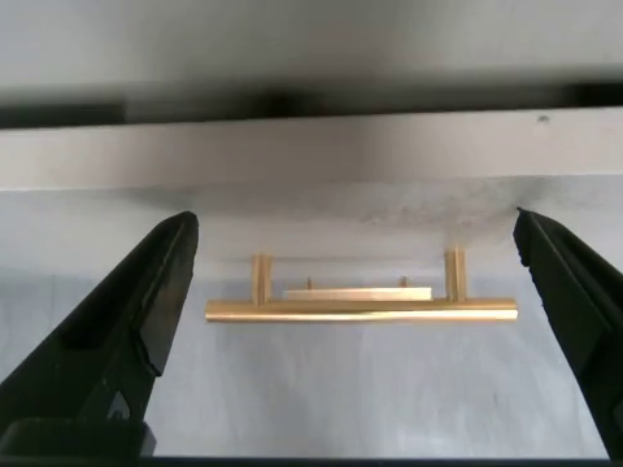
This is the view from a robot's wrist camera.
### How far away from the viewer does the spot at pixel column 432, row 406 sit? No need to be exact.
0.58m

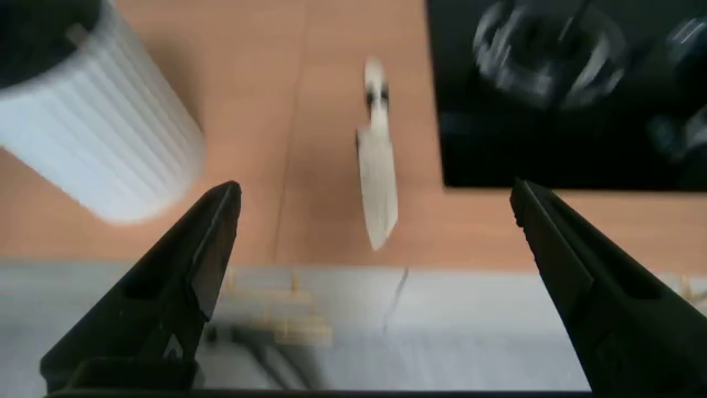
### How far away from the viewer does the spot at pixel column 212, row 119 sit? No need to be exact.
0.48m

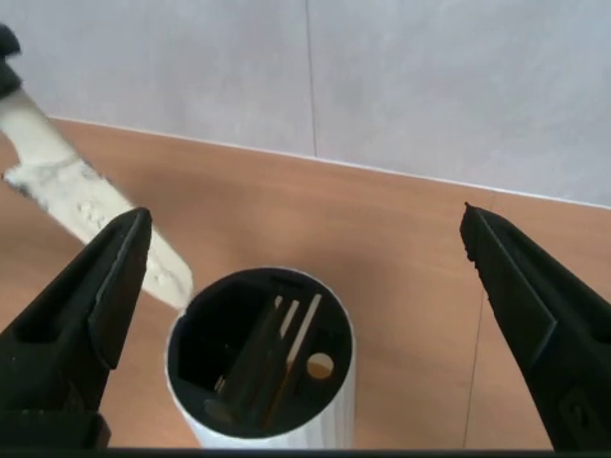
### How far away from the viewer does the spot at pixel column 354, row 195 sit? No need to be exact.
0.69m

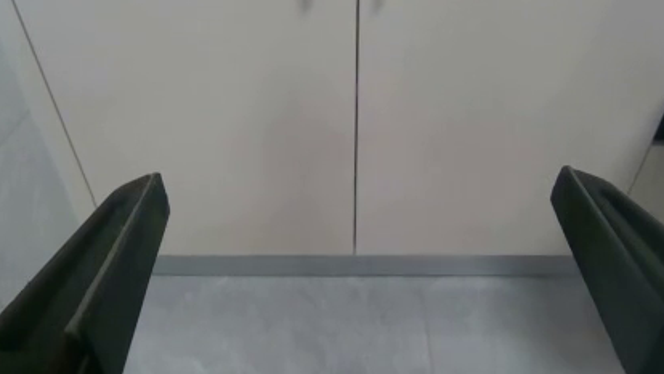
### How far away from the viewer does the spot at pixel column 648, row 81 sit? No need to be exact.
0.63m

